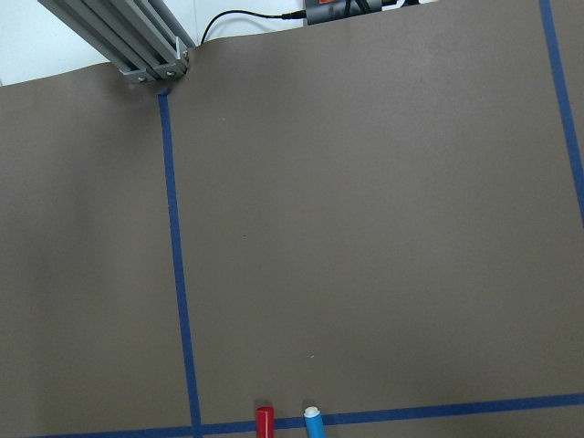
### Determine whether pixel (205, 114) is positioned farther from the camera than pixel (150, 21).
Yes

### Could you estimate how far pixel (363, 272) is from the camera (millimetres)?
412 mm

### Quick one: depth of pixel (501, 41) (millimetres)?
416 mm

### I'd like the distance from the camera to pixel (340, 417). In millimetres, please.
400 mm

### Which is at a greater distance from the camera, pixel (75, 140) or pixel (477, 325)?
Pixel (75, 140)

